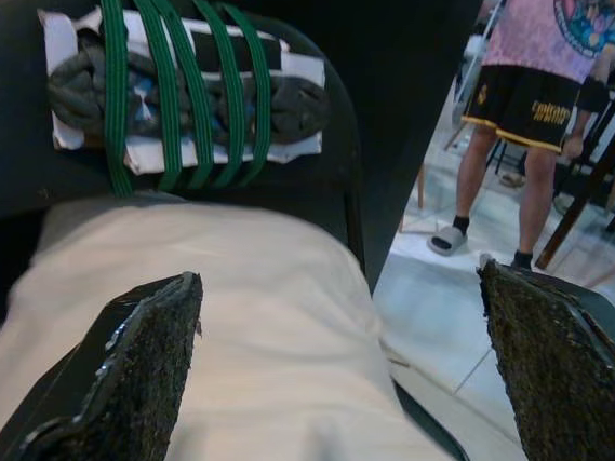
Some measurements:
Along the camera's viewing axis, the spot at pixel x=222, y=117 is 38.5 cm out.
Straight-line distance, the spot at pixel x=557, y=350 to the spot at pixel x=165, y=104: 33.5 cm.
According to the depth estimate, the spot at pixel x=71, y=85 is 31.1 cm from the camera.
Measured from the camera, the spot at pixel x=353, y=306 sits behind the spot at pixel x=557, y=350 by 33.4 cm.
